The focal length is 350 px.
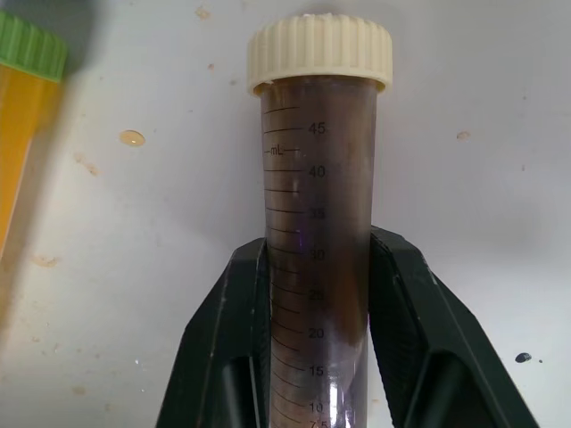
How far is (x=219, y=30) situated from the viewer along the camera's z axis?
96 millimetres

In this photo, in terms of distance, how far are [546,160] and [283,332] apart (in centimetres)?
8.6

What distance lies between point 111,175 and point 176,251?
0.100 feet

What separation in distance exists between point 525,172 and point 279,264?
74 mm

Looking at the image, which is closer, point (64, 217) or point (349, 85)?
point (349, 85)

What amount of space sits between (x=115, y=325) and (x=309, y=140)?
91 mm

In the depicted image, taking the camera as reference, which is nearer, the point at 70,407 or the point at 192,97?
the point at 192,97

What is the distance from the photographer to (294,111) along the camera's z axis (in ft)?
0.244

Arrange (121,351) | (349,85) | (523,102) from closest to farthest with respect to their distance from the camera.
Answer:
(349,85) < (523,102) < (121,351)

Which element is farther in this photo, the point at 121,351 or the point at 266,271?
the point at 121,351

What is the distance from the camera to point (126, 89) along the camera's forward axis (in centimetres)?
10.1

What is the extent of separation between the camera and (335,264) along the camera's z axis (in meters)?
0.079

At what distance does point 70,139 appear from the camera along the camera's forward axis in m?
0.104

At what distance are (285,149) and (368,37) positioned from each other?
0.028 m

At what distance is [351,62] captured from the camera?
0.233 feet

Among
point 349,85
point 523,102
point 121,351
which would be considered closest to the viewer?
point 349,85

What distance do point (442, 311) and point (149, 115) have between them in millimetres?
91

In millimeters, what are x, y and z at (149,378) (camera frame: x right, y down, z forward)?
(-46, 57, 119)

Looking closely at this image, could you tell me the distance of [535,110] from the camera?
95 millimetres

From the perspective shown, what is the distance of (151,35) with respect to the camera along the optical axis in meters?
0.097

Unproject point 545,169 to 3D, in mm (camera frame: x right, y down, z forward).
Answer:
(73, -12, 97)

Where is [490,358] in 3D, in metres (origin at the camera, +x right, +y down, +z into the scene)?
(0.035, 0.025, 0.059)

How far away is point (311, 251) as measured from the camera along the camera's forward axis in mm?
78
